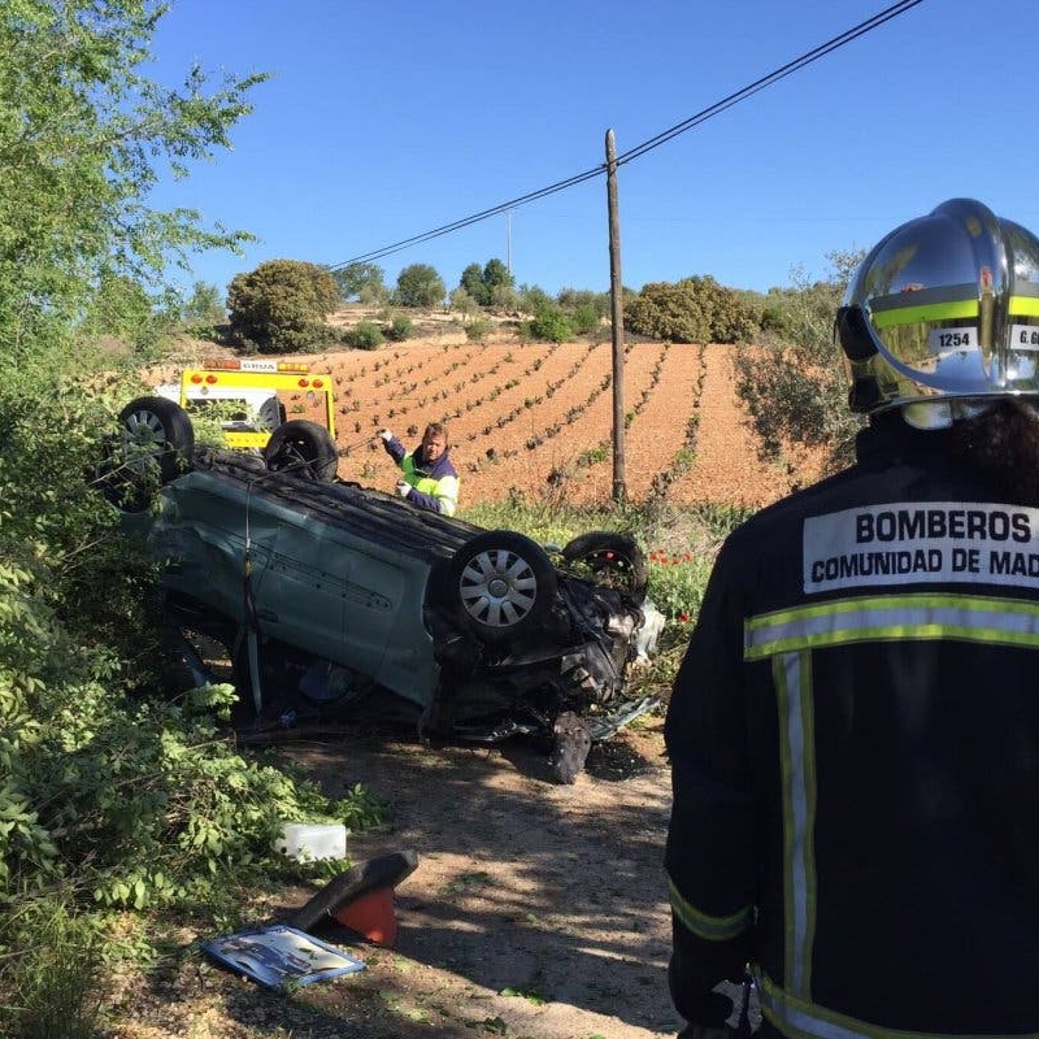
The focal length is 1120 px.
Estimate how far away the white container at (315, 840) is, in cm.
490.6
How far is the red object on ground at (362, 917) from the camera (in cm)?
432.0
